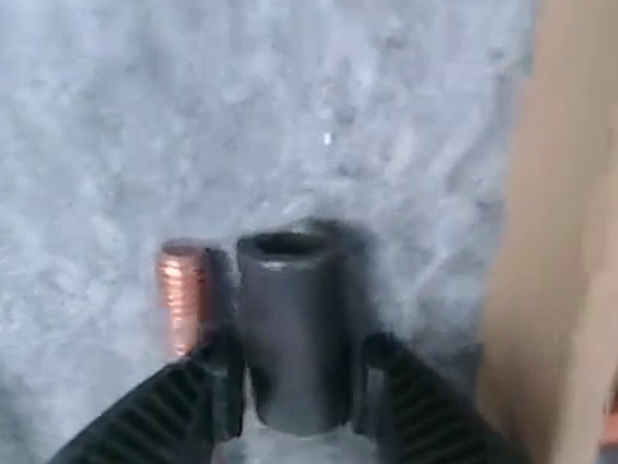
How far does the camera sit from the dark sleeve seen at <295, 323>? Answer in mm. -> 108 millimetres
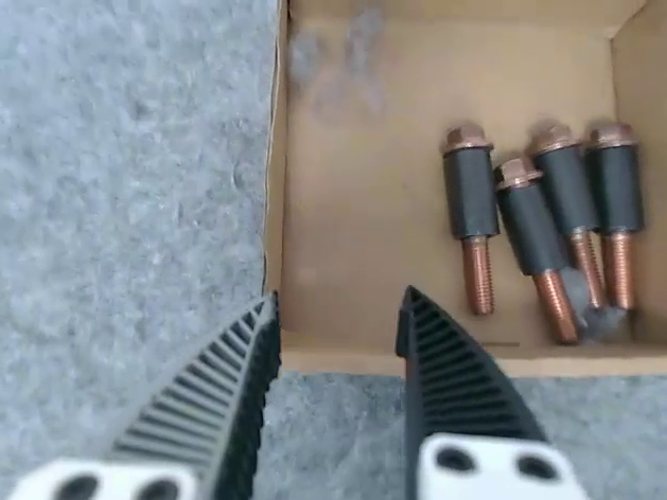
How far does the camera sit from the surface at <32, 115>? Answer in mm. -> 229 millimetres
